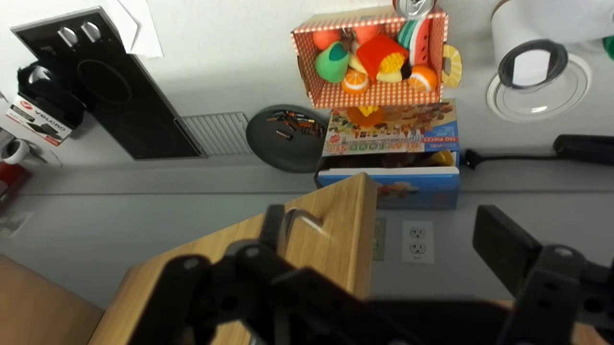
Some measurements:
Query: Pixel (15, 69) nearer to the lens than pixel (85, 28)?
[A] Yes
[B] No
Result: B
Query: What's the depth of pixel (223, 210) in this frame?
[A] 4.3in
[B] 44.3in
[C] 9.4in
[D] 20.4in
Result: B
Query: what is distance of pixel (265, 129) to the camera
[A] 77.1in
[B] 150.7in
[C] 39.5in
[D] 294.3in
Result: C
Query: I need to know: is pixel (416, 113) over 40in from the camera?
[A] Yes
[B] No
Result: B
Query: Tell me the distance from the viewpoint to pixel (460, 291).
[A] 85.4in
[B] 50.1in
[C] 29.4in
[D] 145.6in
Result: C
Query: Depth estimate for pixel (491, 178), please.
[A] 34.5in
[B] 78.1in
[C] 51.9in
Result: A
